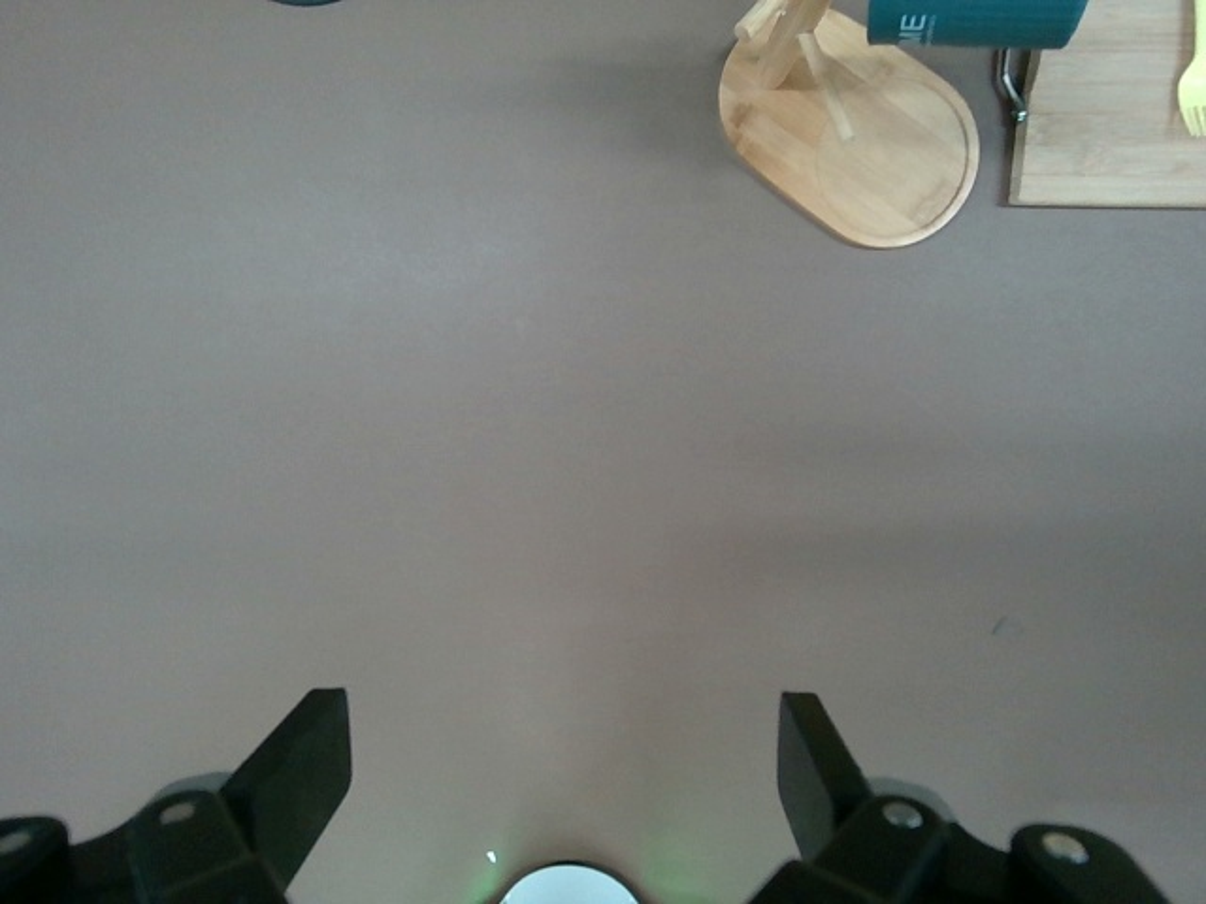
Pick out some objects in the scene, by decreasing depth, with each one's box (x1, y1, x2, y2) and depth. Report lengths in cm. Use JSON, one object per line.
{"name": "wooden mug holder", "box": [720, 0, 980, 249], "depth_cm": 57.2}
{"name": "wooden cutting board", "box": [1010, 0, 1206, 207], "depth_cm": 55.9}

